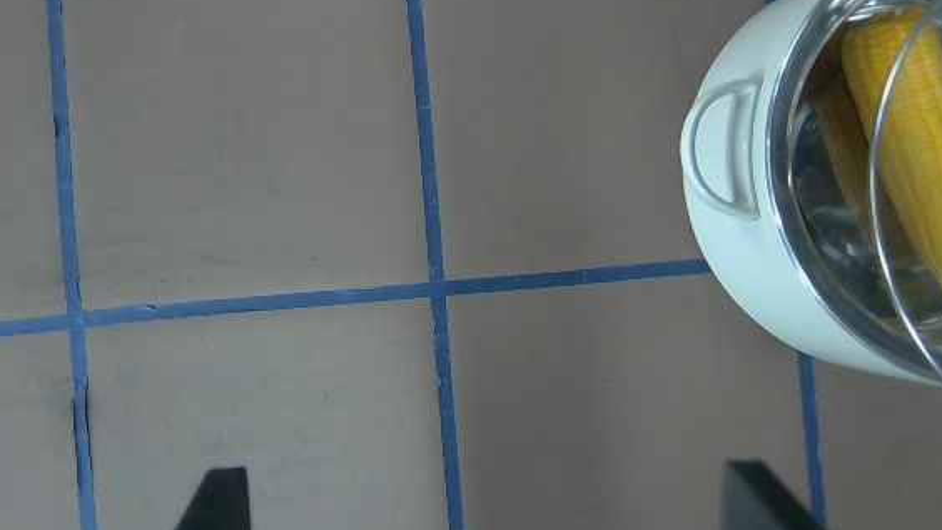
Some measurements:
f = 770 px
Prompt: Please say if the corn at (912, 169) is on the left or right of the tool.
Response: For the corn at (912, 169), it's right.

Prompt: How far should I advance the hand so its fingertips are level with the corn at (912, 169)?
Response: Around 0.275 metres to go.

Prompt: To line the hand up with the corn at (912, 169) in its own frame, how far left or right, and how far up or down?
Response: Move 0.263 metres right and 0.048 metres up.

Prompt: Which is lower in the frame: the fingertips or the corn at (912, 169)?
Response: In the frame, the fingertips appear lower than the corn at (912, 169).

